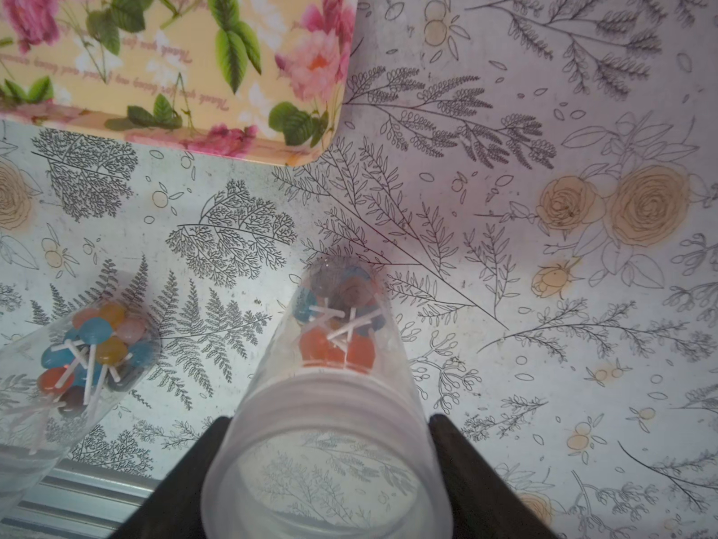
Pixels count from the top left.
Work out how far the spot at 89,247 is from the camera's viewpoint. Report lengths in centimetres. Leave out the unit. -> 16.7
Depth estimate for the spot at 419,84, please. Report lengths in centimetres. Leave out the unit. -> 15.2
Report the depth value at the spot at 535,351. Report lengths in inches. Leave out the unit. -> 7.6
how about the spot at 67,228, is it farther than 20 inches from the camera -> No
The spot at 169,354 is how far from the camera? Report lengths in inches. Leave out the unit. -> 7.4
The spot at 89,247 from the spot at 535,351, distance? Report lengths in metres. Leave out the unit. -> 0.276
